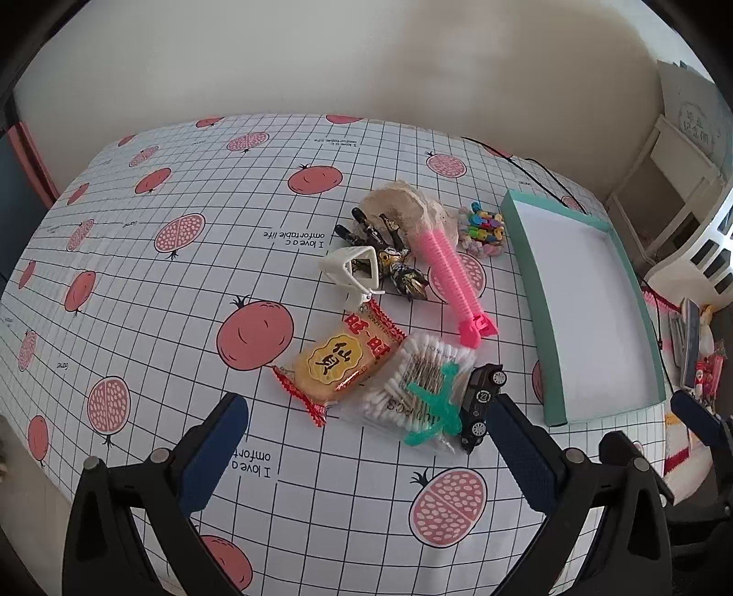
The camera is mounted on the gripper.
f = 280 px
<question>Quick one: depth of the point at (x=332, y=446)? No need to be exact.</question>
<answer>19 cm.</answer>
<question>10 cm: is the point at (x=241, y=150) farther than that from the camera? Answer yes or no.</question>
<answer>Yes.</answer>
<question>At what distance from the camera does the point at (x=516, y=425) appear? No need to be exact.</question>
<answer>8 cm.</answer>
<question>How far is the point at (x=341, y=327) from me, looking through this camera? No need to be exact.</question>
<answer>21 cm.</answer>
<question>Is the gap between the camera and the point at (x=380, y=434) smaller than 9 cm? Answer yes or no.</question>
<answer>No.</answer>
